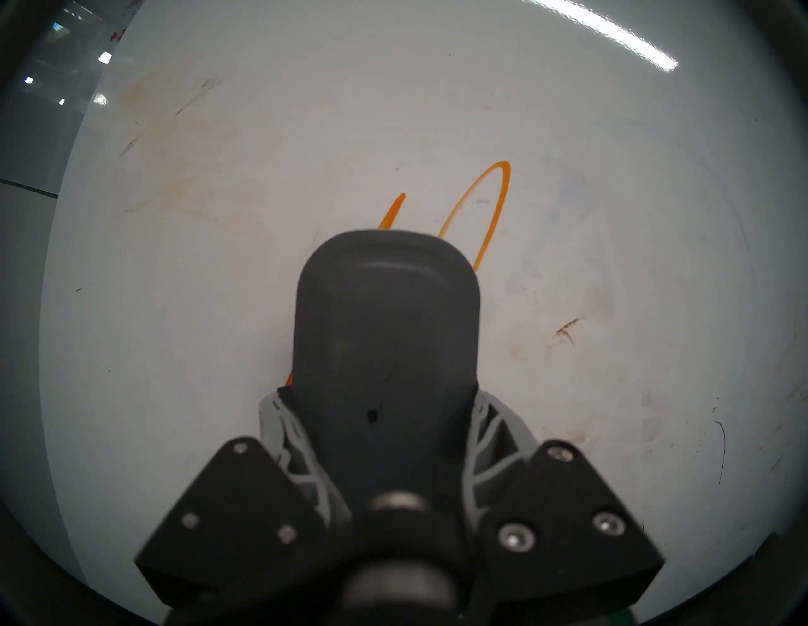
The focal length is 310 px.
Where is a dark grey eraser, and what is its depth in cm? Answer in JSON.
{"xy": [384, 328], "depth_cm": 8.9}
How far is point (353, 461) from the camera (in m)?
0.098
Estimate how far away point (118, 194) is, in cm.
12.0
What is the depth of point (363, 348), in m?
0.090
